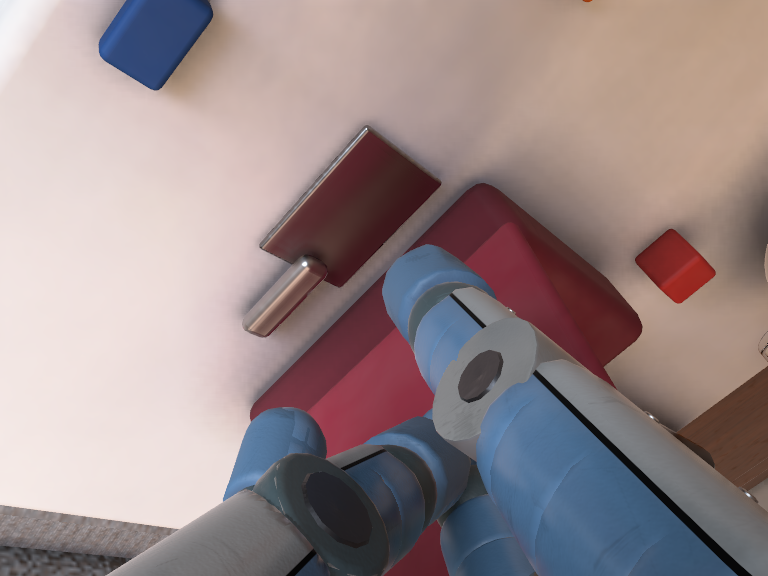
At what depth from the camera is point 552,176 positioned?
0.320 m

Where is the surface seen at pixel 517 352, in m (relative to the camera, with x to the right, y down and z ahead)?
(0.019, 0.009, 0.092)

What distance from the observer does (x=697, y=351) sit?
0.486 metres

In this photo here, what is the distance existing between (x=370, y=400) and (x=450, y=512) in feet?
0.380

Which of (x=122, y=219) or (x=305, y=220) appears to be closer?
(x=122, y=219)

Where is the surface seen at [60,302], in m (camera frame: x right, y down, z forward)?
(-0.135, 0.006, 0.276)

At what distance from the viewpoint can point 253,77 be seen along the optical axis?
0.239 m

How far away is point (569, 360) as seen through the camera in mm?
94

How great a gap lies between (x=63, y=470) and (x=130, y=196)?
0.175 metres

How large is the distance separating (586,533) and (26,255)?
25.3 cm

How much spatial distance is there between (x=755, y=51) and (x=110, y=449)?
14.77 inches

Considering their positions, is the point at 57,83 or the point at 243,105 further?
the point at 243,105

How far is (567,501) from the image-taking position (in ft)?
0.220

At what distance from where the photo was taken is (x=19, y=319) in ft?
0.904

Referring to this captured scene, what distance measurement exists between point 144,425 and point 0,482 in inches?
3.02

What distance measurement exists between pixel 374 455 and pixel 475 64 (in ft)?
0.637

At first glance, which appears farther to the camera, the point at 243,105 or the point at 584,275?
the point at 584,275

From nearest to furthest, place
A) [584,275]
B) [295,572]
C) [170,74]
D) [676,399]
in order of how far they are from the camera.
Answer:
[295,572]
[170,74]
[584,275]
[676,399]

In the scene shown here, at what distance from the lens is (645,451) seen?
2.59 inches

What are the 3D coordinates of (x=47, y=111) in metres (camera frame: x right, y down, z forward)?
(-0.114, -0.060, 0.224)

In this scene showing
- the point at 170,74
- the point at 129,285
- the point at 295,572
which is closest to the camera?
the point at 295,572

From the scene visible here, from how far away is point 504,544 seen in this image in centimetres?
13.1

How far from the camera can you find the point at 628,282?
1.311 ft
